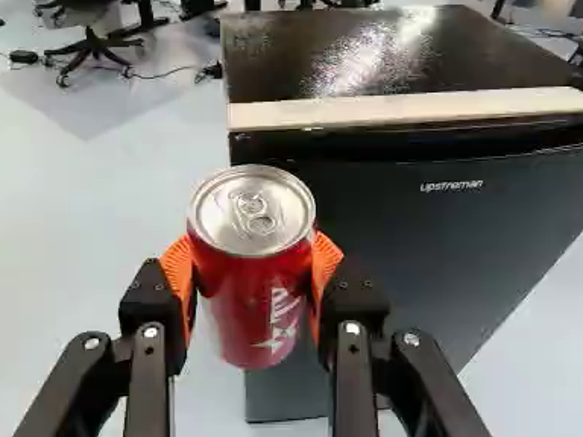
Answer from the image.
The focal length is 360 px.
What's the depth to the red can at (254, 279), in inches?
6.0 in
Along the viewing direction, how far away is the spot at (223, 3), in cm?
331.4 cm
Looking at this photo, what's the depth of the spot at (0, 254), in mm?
1168 mm
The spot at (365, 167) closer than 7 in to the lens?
no
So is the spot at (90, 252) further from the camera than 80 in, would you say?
no
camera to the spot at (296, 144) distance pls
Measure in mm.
364 mm
